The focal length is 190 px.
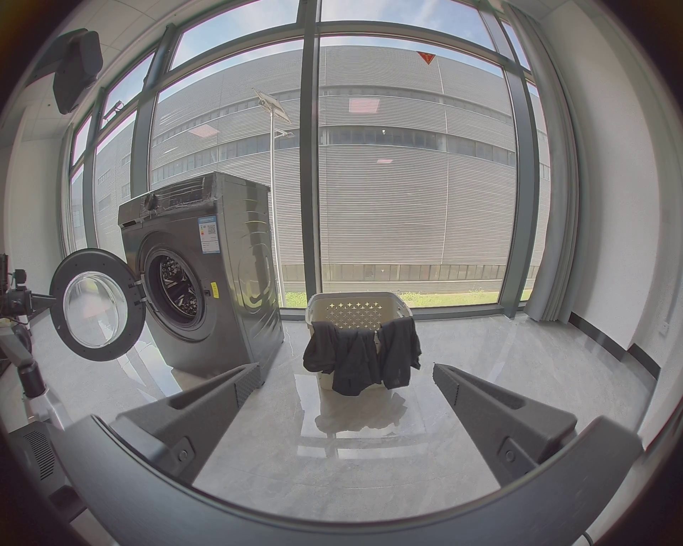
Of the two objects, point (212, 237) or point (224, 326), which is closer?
point (212, 237)

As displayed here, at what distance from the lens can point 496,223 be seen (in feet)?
3.36

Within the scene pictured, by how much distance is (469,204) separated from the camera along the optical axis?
1.00 metres

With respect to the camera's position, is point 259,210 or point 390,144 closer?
point 259,210

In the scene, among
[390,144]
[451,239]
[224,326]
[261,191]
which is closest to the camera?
[224,326]

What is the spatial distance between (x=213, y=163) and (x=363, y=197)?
3.291ft

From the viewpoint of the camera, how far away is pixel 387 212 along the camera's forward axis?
1032 mm

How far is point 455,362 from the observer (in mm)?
786

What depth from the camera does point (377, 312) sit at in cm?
82.8

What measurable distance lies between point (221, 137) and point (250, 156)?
0.28 meters

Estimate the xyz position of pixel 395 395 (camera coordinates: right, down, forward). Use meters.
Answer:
(0.216, 0.494, 0.651)

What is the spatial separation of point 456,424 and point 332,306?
0.69 meters

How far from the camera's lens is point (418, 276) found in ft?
3.79

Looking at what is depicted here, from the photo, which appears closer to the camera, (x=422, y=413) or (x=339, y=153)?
(x=422, y=413)

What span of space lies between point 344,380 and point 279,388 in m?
0.32

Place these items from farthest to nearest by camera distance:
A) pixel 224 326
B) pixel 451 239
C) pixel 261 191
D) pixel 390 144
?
pixel 451 239 → pixel 390 144 → pixel 261 191 → pixel 224 326

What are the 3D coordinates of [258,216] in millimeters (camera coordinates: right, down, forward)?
(-338, -227, 690)

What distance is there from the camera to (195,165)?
95.6 cm

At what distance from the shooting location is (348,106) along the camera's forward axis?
82.4 cm

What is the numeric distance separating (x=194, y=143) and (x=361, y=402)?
180.1 cm

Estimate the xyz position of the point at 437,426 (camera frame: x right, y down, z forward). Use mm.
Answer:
(338, 544, 495)

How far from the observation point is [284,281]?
118.1 centimetres

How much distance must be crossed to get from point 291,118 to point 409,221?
939 mm
